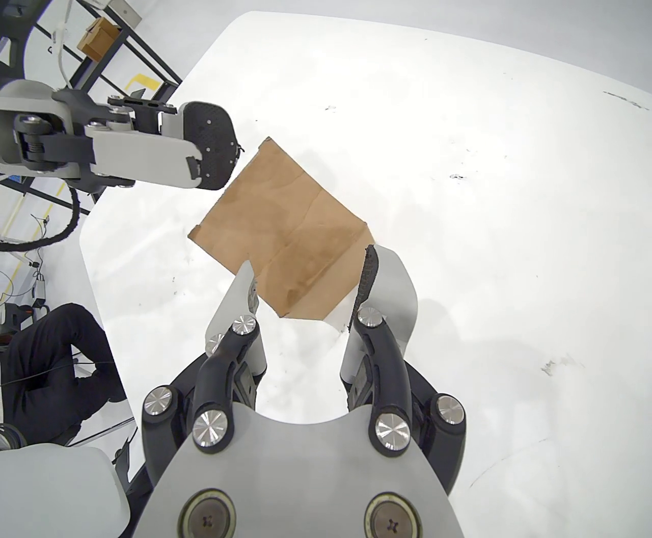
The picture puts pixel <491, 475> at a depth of 146 mm.
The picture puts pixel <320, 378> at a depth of 215 mm.
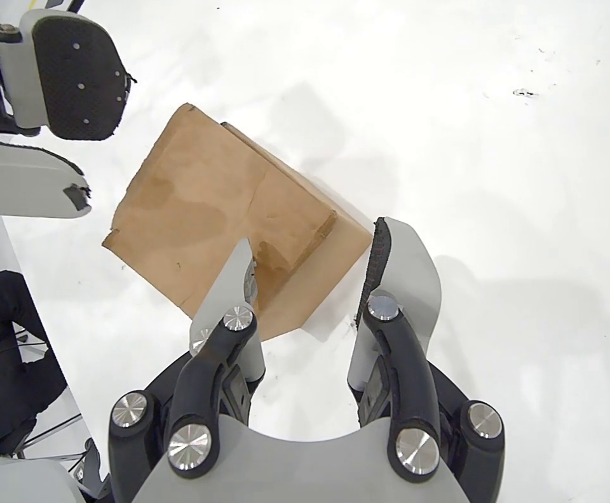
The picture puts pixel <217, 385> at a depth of 71 mm.
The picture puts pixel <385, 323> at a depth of 75 mm.
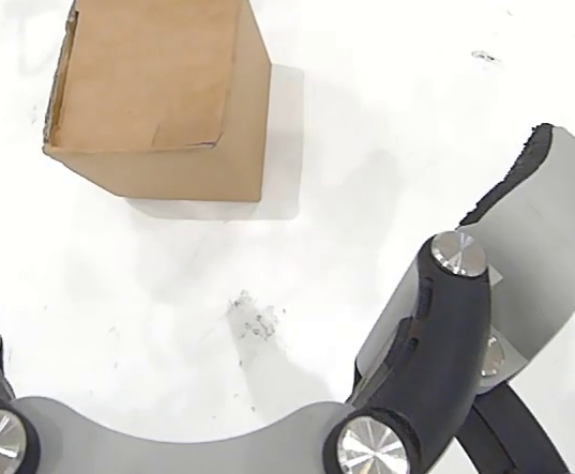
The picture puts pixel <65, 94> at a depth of 203 mm.
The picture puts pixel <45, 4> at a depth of 325 mm.
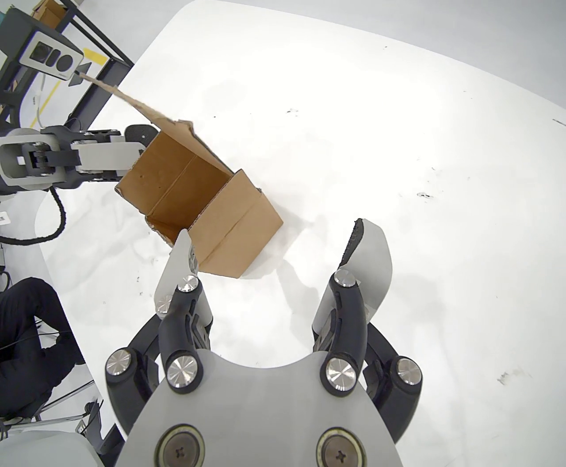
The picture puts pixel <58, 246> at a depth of 385 mm.
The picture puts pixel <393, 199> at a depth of 197 mm.
